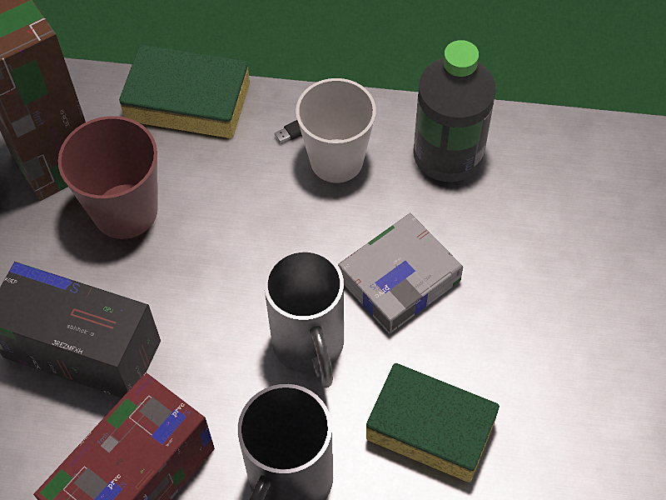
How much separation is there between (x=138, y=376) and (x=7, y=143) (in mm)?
274

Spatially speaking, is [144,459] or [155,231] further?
[155,231]

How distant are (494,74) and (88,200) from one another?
145.0 cm

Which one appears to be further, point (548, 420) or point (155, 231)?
point (155, 231)

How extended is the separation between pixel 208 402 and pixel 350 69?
4.668 feet

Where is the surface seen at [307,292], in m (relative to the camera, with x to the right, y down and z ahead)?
(-0.023, 0.037, 1.021)

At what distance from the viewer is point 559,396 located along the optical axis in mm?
1008

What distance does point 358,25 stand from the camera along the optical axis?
2.390m

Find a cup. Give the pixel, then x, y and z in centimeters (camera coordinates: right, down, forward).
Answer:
(335, 121), at (0.3, -12.6, 112.0)

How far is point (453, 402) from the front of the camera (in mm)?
968

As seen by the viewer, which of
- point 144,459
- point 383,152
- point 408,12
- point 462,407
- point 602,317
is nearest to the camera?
point 144,459

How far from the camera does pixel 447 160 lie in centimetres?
108.6

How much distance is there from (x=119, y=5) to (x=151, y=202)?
147.3 centimetres

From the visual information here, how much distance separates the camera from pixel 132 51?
236.4cm

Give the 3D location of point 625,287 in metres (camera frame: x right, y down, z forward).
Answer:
(0.270, 0.034, 1.060)

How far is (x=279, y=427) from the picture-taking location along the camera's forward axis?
965 millimetres

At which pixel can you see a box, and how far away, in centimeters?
[75,330], 96.2 centimeters

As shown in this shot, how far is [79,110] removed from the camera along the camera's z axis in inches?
41.08

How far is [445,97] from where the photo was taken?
3.350ft
